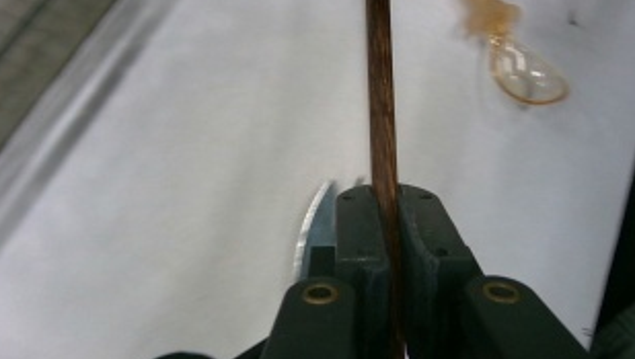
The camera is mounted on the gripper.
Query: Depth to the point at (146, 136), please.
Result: 0.198 metres
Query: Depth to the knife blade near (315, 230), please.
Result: 0.182 metres
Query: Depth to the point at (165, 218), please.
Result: 0.185 metres
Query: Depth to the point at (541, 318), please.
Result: 0.059 metres
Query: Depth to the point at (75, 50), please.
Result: 0.208 metres
